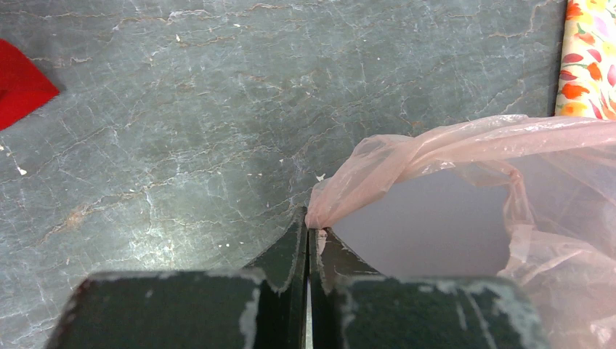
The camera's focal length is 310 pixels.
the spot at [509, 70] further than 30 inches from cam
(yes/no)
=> no
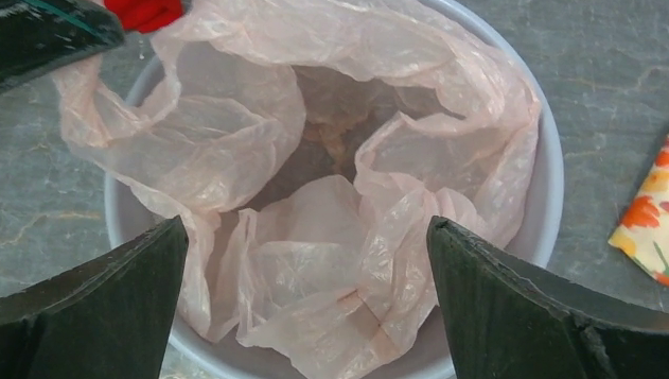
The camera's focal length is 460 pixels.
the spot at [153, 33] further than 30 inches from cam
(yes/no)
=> no
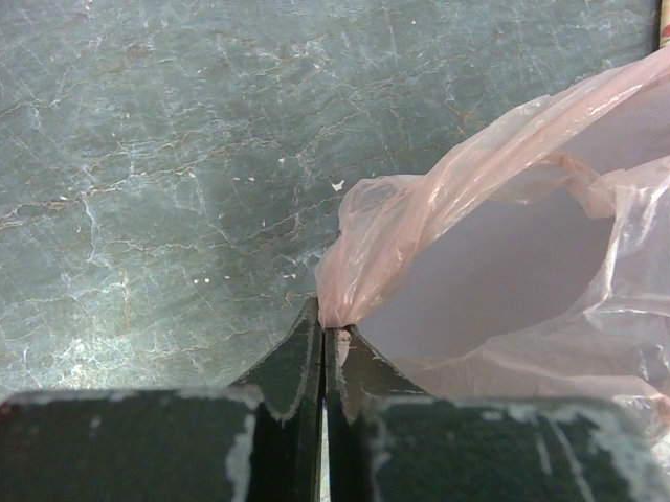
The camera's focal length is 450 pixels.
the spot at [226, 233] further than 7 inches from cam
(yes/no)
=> yes
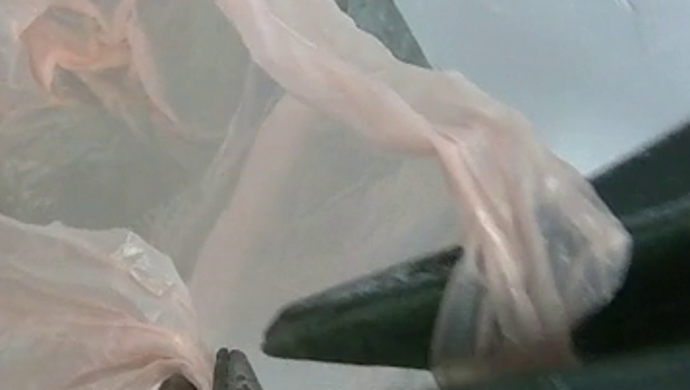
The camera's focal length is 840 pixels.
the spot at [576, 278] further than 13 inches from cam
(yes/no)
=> no
